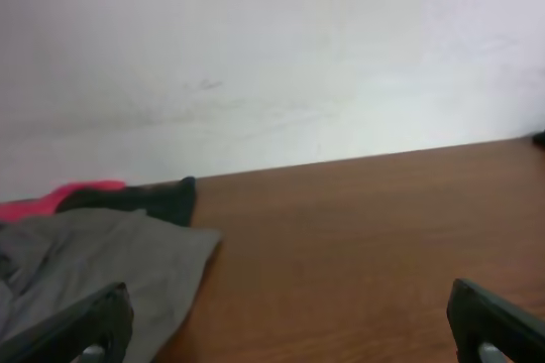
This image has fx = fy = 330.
the grey cloth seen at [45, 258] sideways distance from gripper	10.4 in left
range to the grey cloth	13.6 in
